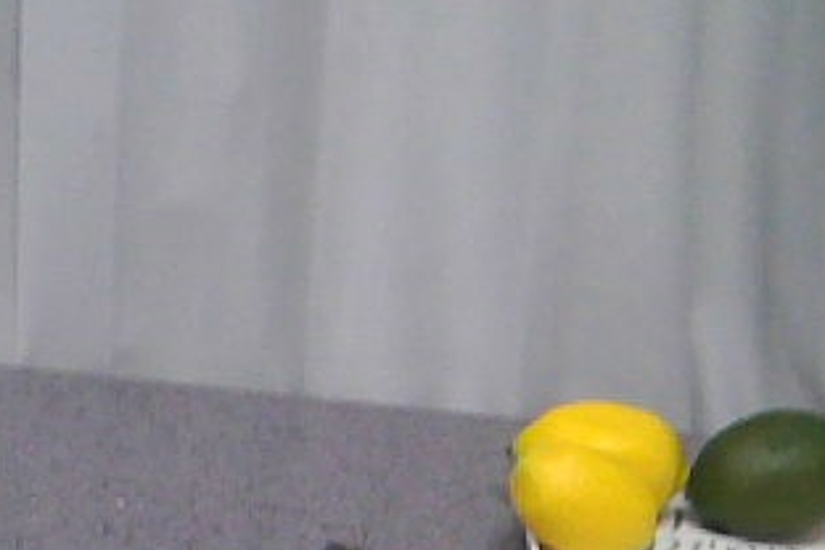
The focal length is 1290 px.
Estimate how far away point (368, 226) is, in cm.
79.8
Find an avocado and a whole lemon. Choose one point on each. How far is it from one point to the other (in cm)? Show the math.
Avocado: pixel (776, 471), depth ≈ 65.9 cm
Whole lemon: pixel (577, 498), depth ≈ 61.7 cm
Difference across the image ≈ 10.9 cm
Depth difference = 65.9 - 61.7 = 4.2 cm
Distance = √(difference across the image² + depth difference²) = √(10.9² + 4.2²) = 11.7 cm
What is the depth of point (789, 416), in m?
0.681
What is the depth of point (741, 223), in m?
0.777
